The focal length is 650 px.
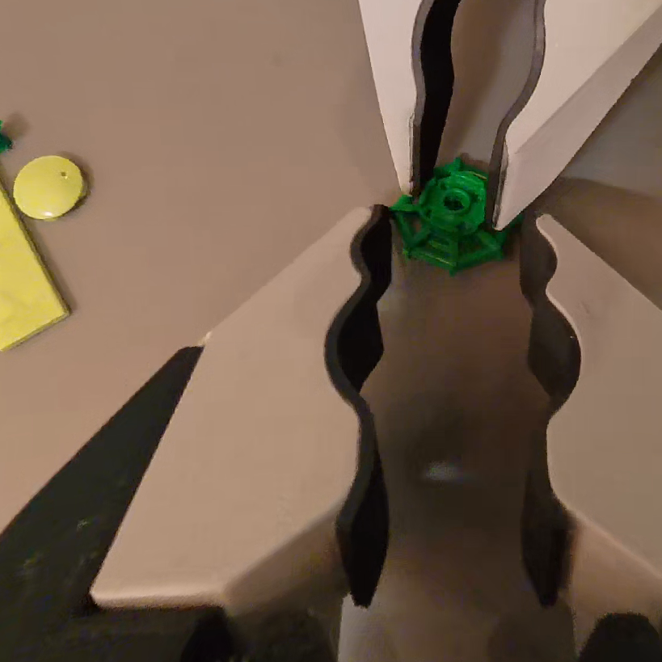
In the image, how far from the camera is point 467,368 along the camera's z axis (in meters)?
0.15

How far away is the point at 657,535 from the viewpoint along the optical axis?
65mm

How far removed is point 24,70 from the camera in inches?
7.05

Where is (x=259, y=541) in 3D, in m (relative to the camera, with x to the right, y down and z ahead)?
(-0.006, 0.021, 0.073)

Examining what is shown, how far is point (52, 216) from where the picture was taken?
16.8cm

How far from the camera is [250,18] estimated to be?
0.558 feet

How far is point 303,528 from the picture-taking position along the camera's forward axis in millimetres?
73

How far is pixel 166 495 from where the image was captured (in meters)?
0.08

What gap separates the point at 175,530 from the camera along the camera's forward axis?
0.248ft

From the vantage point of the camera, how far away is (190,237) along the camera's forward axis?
16.4cm
